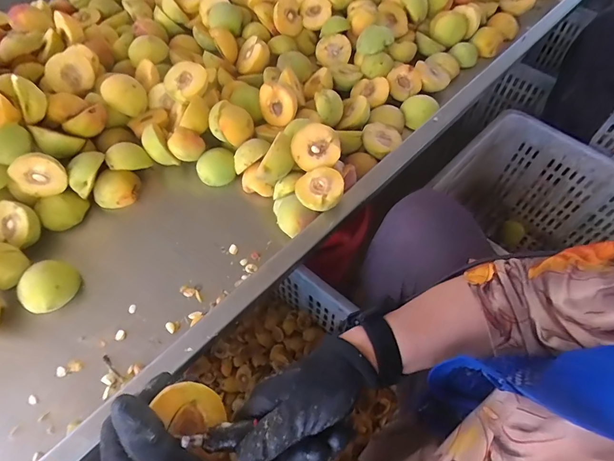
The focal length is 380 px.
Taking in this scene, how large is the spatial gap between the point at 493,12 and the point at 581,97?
1.258 ft

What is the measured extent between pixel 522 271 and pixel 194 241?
0.384 m

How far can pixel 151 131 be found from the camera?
54.2cm

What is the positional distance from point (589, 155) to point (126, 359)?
87.8 centimetres

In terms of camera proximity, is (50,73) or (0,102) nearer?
(0,102)

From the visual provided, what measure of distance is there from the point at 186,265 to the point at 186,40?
44.4cm

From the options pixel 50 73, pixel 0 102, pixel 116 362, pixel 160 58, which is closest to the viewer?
pixel 116 362

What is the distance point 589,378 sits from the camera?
0.769ft

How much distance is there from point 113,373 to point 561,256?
1.515 ft

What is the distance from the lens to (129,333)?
17.69 inches

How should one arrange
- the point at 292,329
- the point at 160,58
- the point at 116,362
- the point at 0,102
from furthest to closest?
the point at 292,329 > the point at 160,58 > the point at 0,102 > the point at 116,362

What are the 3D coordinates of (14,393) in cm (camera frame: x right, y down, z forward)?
(-31.9, 17.8, 41.4)

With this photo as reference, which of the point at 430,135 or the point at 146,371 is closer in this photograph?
the point at 146,371

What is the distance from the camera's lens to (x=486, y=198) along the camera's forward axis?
101.0 cm

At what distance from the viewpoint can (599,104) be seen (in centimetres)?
93.4

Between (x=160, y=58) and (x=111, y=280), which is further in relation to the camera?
(x=160, y=58)

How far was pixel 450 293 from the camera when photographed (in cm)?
35.0

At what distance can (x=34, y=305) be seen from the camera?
447 millimetres

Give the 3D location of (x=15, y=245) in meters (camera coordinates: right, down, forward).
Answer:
(-0.371, 0.019, 0.483)

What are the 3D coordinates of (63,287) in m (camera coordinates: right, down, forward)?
(-0.292, 0.068, 0.455)

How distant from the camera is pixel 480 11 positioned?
0.674 m

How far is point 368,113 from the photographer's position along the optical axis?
0.570 meters

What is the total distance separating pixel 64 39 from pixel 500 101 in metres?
0.945
